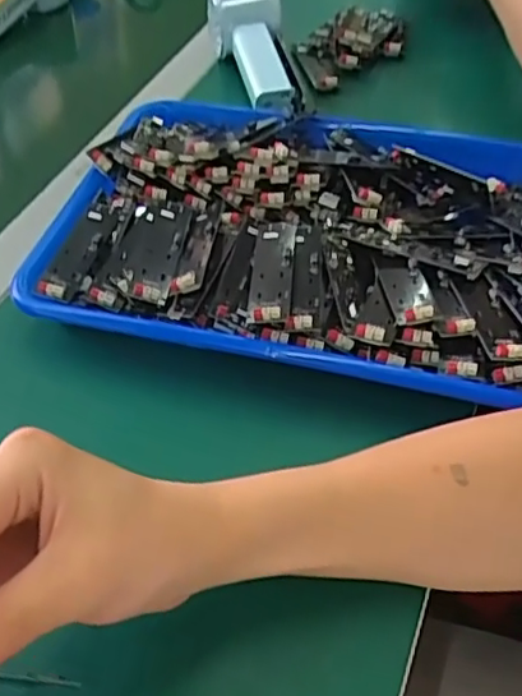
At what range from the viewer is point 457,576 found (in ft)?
1.05

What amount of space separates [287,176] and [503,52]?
0.28 m

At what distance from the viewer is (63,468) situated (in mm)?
253

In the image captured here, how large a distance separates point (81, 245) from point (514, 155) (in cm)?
30.8

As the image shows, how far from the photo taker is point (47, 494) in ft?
0.81

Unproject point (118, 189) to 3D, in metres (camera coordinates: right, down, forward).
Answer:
(-0.099, -0.109, 0.504)

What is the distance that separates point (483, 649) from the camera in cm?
47.1

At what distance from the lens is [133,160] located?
50.7 centimetres

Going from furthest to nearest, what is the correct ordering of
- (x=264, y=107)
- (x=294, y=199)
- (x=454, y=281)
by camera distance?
(x=264, y=107), (x=294, y=199), (x=454, y=281)

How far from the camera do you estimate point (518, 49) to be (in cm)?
61.7

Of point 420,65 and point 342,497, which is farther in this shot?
point 420,65

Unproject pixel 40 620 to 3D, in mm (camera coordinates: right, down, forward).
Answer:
(-73, 90, 233)

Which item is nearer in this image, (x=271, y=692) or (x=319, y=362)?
(x=271, y=692)

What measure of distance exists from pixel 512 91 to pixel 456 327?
0.34m

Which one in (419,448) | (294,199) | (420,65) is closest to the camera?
(419,448)

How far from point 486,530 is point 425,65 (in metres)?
0.48

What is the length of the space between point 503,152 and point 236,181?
0.632ft

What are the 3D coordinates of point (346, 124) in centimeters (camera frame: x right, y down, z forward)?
(6.2, -16.2, 54.4)

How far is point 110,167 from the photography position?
50.4 cm

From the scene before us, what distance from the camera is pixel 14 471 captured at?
0.804 feet

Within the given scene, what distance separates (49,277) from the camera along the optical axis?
434mm

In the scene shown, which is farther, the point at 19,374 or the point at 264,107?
the point at 264,107
